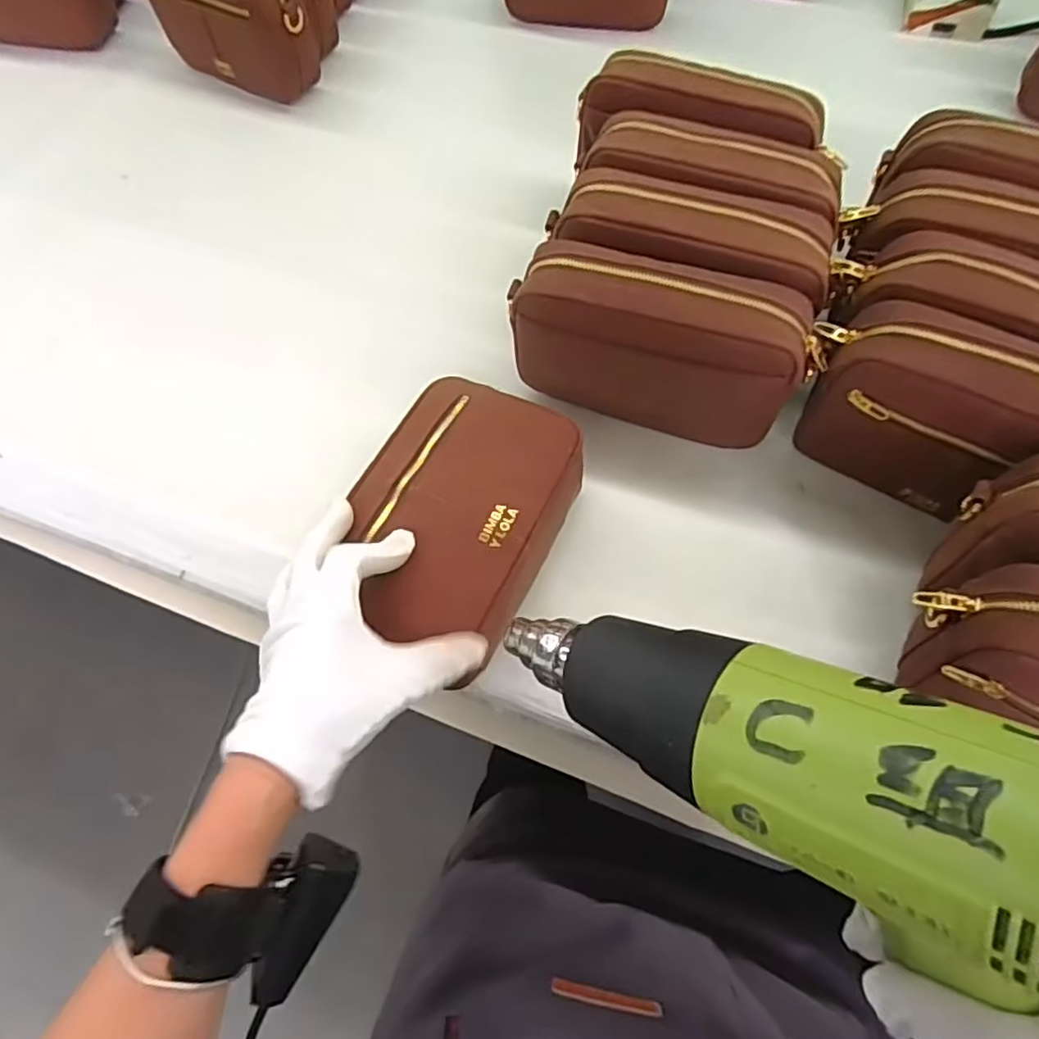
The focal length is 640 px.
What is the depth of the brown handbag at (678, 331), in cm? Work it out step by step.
Edge pixels: (508, 315), (805, 378)
Physical size ≈ 20.5 cm
Apparent size = √((805 − 508)² + (378 − 315)²) = 304 px
Depth = focal length × physical size / apparent size = 640 × 20.5 / 304 = 43.2 cm
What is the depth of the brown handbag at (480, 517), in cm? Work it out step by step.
Edge pixels: (509, 394), (385, 640)
Physical size ≈ 17.7 cm
Apparent size = √((509 − 385)² + (640 − 394)²) = 275 px
Depth = focal length × physical size / apparent size = 640 × 17.7 / 275 = 41.2 cm
